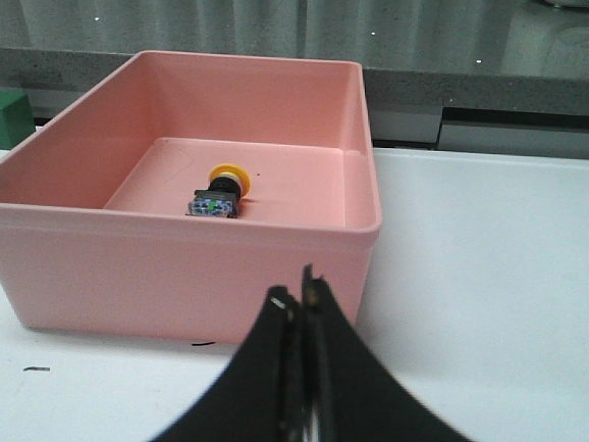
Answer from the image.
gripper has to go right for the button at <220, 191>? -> no
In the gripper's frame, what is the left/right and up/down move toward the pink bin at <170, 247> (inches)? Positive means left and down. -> (2.8, 2.3)
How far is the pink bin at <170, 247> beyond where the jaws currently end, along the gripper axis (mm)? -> 151
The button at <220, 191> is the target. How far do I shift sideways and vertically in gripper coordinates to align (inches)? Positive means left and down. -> (2.6, 3.4)
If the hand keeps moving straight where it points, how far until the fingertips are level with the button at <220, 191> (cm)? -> 30.6
